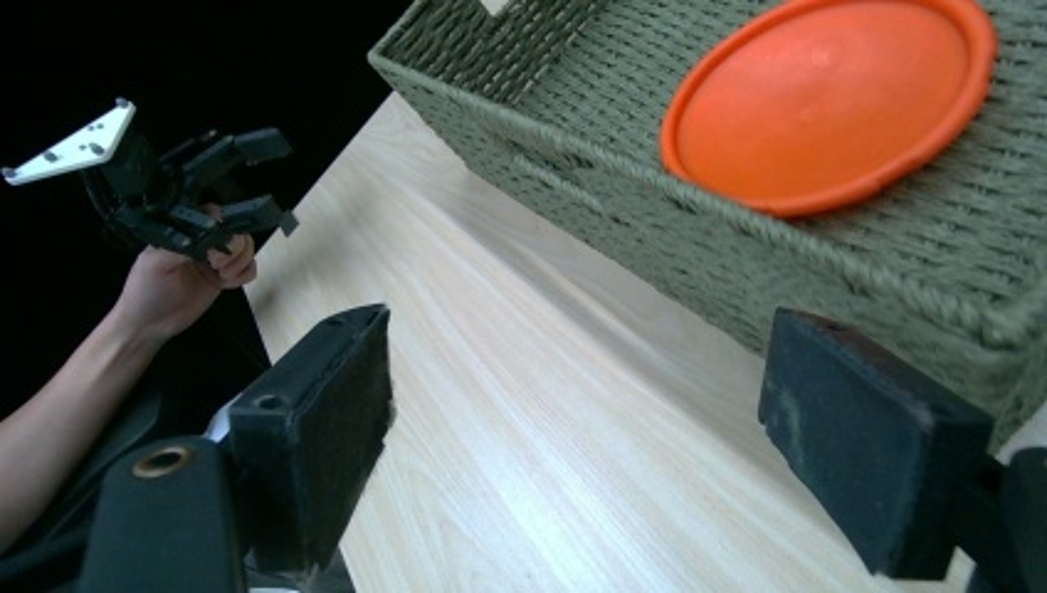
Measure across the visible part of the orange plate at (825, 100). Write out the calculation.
True size: about 14.3 cm
Edge pixels: (667, 108), (976, 108)
Apparent size = 976 - 667 = 309 px
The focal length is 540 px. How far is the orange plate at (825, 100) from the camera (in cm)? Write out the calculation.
Distance from the camera = focal length * true size / apparent size = 540 * 14.3 / 309 = 25.0 cm
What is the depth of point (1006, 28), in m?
0.25
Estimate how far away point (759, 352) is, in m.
0.24
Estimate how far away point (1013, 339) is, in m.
0.10
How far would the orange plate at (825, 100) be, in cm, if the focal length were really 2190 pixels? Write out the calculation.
Distance from the camera = focal length * true size / apparent size = 2190 * 14.3 / 309 = 101.3 cm
